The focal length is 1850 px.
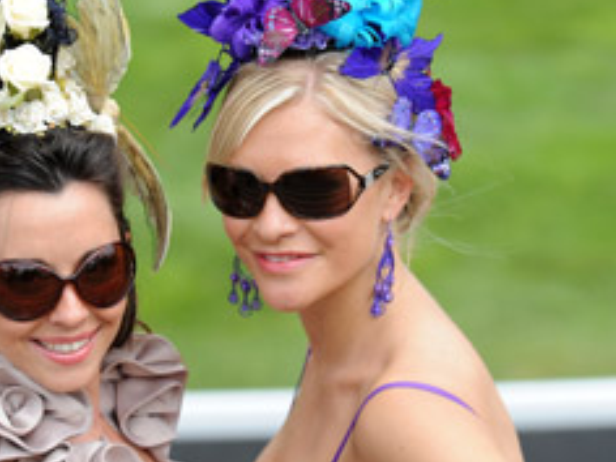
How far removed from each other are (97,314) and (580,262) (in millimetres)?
7917

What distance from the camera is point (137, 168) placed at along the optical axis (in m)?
3.38

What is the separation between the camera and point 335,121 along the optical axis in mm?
3250

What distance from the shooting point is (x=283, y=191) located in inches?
128

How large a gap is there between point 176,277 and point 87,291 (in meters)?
7.32

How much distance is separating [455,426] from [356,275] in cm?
40

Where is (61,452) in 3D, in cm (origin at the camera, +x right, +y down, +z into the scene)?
(-42, 38, 316)

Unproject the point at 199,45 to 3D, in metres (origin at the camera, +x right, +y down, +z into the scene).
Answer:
(-0.75, -1.28, 12.76)

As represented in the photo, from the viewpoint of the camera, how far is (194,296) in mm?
10300

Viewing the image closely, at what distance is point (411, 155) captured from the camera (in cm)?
336

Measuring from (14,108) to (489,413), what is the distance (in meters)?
0.98

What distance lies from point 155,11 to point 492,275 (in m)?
3.50

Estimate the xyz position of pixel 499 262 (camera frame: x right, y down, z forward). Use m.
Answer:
(1.13, 0.18, 10.95)

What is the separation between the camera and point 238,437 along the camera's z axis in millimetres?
6089

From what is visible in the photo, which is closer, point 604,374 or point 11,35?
point 11,35

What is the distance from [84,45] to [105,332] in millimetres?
506

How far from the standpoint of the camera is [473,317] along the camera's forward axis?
10324 millimetres

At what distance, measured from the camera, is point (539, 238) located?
36.3 feet

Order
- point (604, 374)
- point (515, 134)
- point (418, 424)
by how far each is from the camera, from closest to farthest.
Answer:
point (418, 424) < point (604, 374) < point (515, 134)

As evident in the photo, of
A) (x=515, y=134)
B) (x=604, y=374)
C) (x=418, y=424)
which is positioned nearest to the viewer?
(x=418, y=424)

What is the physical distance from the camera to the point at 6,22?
3159 mm

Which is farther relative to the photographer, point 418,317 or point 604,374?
point 604,374

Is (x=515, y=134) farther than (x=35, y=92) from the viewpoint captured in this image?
Yes
